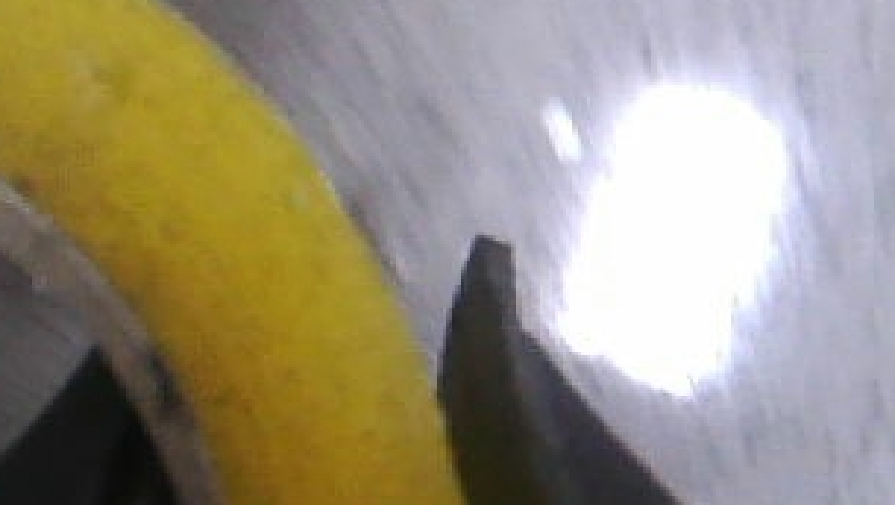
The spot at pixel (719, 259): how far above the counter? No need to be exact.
0 cm
